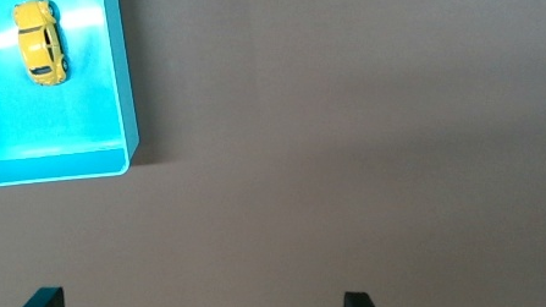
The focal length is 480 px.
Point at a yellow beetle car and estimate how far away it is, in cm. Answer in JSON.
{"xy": [39, 45], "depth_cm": 58.3}
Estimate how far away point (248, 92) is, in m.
0.62
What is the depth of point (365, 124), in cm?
62.9
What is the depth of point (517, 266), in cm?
67.3
